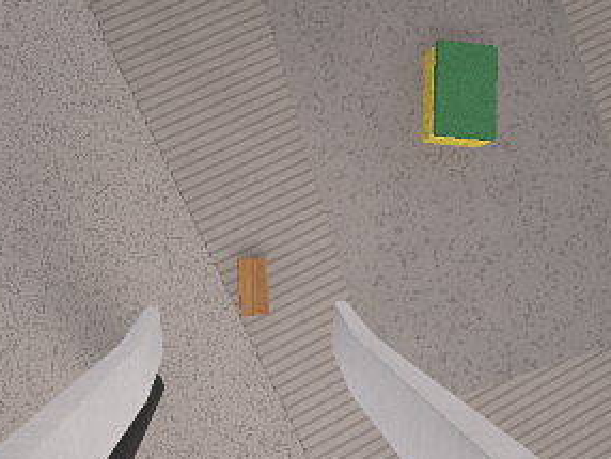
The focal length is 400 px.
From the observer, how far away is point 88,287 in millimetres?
1030

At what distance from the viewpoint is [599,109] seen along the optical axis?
1.615ft

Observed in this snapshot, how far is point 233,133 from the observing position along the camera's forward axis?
1.296 ft

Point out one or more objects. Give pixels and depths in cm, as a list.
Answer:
- block [253, 287]: 36.7 cm
- sponge [460, 95]: 42.5 cm

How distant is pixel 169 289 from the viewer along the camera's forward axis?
1.083 metres

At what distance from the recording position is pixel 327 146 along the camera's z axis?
0.416 m

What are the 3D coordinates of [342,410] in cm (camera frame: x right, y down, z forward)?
(3.3, 17.8, 38.7)

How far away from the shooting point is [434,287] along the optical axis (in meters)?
0.424

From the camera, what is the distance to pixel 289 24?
0.422 metres

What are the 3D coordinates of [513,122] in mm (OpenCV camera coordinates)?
(213, -111, 467)

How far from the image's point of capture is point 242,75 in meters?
0.404
